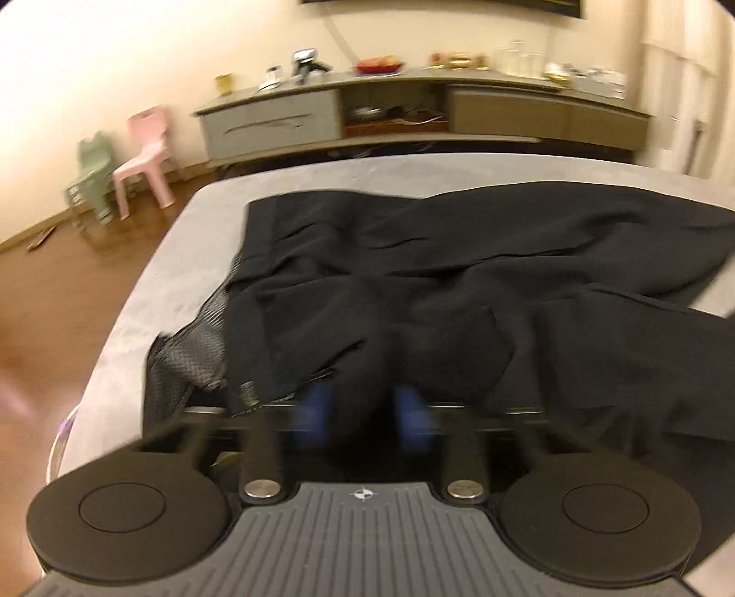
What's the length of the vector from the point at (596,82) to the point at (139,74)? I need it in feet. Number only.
8
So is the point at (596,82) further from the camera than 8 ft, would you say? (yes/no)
No
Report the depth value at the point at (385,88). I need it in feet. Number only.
4
